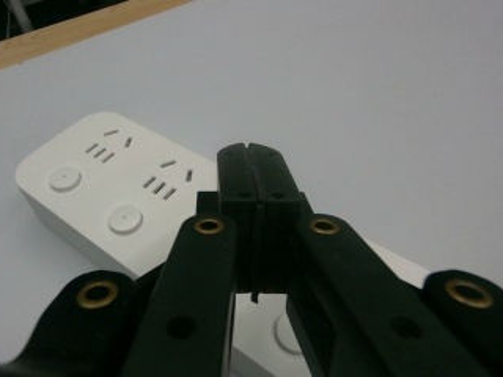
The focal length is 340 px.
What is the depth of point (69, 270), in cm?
17.0
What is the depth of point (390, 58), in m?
0.288
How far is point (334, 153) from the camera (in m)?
0.219
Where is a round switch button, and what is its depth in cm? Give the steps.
Pixel: (124, 222)
Edge pixels: (115, 230), (137, 208)
Apparent size = √((137 - 115)² + (230 - 208)²) = 31 px
True size ≈ 1.3 cm
Distance from the camera = focal length × true size / apparent size = 340 × 1.3 / 31 = 14.3 cm
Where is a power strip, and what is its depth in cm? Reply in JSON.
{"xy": [110, 181], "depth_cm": 16.5}
